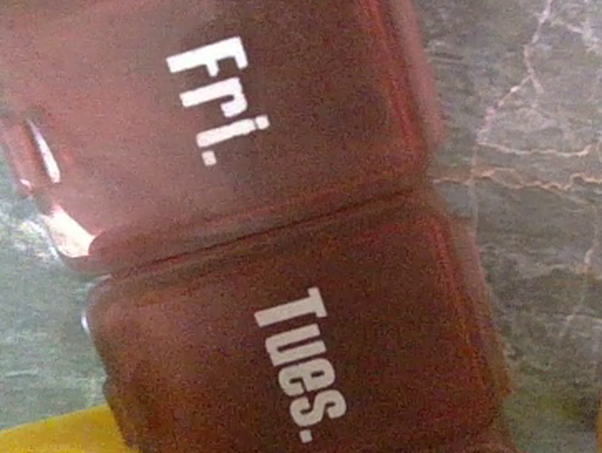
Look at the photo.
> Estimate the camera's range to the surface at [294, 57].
2.4 inches
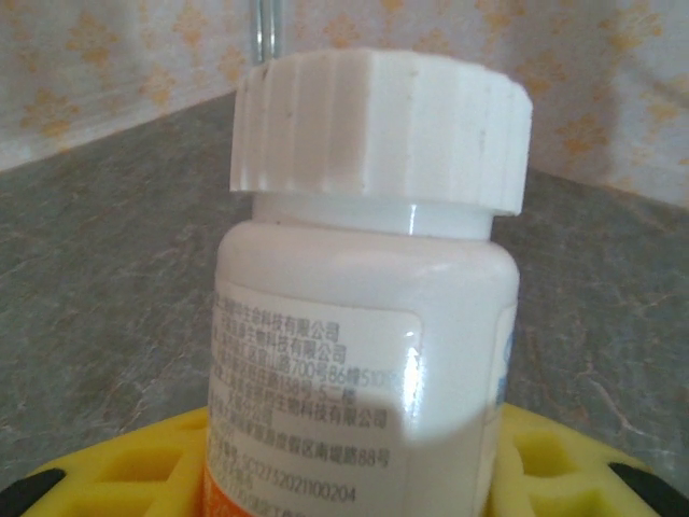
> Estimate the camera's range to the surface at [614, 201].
18.8 inches
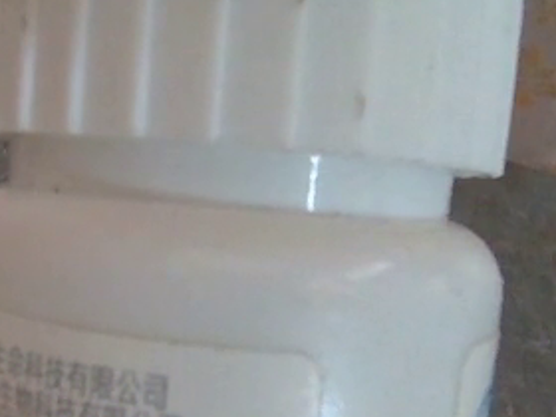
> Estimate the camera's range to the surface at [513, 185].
21.3 inches
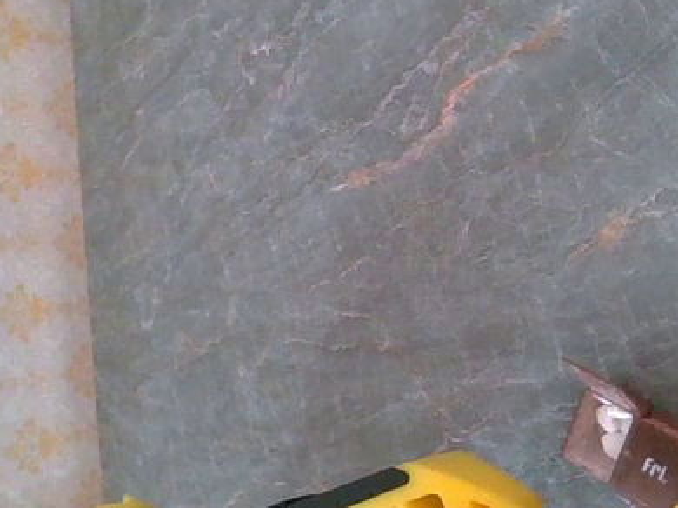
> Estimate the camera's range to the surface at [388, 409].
16.2 inches
